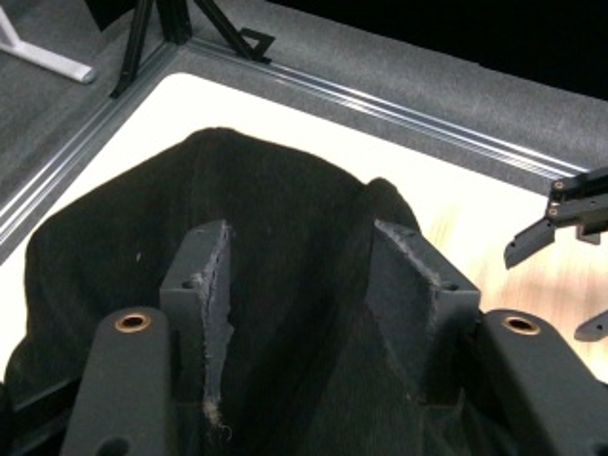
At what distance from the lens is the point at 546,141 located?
4.345ft

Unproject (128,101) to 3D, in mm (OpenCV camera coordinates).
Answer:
(-591, -425, 1333)

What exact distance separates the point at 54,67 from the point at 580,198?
1.605 m

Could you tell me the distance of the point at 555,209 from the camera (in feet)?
1.020

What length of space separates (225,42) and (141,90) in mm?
356

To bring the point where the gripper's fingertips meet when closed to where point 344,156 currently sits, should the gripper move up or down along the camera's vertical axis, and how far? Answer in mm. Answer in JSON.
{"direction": "up", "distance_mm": 88}

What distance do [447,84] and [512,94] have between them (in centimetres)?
20.7

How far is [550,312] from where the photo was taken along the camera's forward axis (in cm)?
40.5

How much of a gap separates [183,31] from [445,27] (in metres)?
0.865

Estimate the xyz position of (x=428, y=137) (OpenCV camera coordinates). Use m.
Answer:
(0.379, -0.278, 1.312)

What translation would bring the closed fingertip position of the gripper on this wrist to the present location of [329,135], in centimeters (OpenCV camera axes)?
(3.0, -11.6, 37.5)

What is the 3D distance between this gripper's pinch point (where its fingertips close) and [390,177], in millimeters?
372

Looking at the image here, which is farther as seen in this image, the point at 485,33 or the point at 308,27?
the point at 308,27

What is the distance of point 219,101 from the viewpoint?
1.644 ft

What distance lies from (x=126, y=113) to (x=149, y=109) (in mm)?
945

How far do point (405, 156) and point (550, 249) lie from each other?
0.173 meters

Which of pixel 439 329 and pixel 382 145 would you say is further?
pixel 382 145

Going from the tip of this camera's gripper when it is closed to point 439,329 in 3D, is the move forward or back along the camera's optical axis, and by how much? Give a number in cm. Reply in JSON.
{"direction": "back", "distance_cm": 3.5}

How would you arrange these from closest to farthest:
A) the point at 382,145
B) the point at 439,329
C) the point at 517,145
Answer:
the point at 439,329 → the point at 382,145 → the point at 517,145

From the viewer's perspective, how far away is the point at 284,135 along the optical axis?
483mm

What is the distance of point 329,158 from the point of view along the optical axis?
47.1cm

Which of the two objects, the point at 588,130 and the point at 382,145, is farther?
the point at 588,130

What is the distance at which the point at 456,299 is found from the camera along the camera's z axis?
0.252 ft

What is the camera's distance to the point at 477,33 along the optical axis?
1202 mm

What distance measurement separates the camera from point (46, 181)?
46.13 inches

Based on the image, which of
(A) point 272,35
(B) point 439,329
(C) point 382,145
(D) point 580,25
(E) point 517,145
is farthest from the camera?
(A) point 272,35

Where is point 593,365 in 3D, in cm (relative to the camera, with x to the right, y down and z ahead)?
(25.1, 12.0, 38.4)
